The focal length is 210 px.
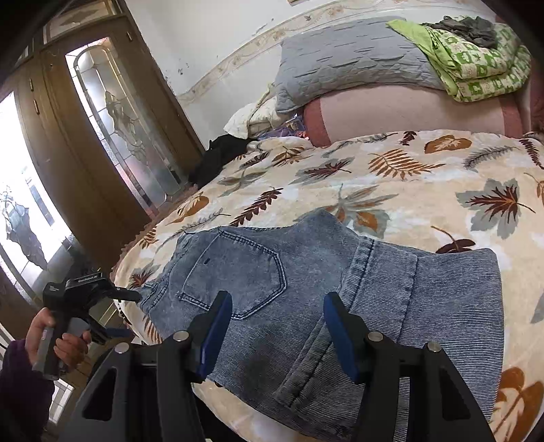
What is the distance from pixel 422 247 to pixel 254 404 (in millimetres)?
244

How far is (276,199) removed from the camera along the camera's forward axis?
45.5cm

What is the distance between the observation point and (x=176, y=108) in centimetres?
119.7

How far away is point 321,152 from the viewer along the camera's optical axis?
627 mm

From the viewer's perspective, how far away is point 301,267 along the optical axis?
0.245m

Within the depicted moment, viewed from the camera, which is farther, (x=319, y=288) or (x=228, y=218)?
(x=228, y=218)

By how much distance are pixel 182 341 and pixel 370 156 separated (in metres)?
0.515

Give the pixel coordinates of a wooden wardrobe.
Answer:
(96, 143)

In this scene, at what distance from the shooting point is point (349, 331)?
0.252 feet

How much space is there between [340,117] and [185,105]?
114.0cm

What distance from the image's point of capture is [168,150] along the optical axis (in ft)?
3.945

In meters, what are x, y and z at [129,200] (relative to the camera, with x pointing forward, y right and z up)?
(1.020, -0.824, 0.136)

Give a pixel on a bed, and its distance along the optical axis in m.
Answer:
[426,176], 0.297 m

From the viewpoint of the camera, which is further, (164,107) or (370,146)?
(164,107)

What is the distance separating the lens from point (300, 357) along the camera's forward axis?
15.4cm

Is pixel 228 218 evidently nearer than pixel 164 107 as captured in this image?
Yes

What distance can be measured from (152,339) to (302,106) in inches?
32.79

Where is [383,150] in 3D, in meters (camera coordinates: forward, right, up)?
(0.454, 0.277, 0.183)

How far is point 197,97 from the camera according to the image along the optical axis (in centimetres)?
122.0
